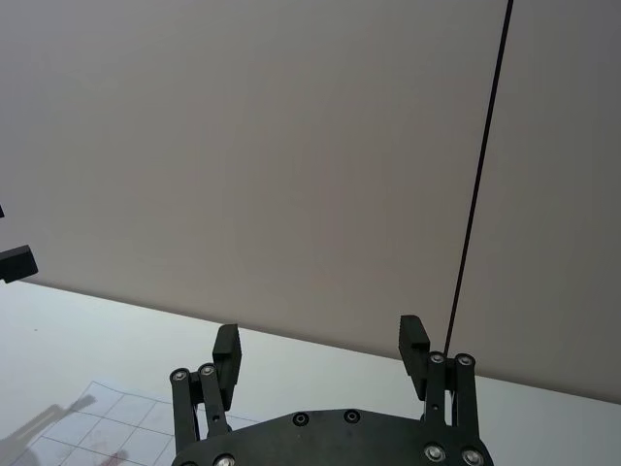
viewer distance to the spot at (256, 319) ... 52.4 cm
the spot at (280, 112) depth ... 44.0 cm
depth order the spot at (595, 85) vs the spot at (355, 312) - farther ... the spot at (355, 312)
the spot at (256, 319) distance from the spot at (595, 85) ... 46.3 cm
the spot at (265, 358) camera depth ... 46.0 cm
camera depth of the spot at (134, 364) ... 44.0 cm
